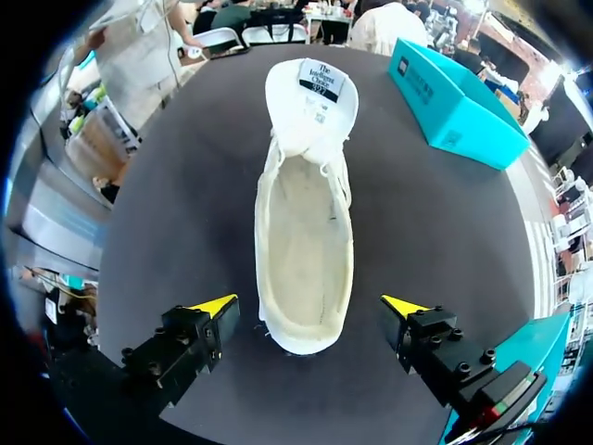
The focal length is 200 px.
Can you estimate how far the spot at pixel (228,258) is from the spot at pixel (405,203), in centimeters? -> roughly 25.7 cm
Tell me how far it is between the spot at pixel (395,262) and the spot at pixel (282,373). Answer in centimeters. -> roughly 19.7 cm
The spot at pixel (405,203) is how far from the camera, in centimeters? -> roughly 26.5 cm
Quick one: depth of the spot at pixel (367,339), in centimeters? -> roughly 19.9 cm
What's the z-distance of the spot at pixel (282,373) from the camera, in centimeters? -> roughly 18.1 cm
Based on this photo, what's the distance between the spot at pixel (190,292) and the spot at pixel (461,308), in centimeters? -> roughly 38.6 cm
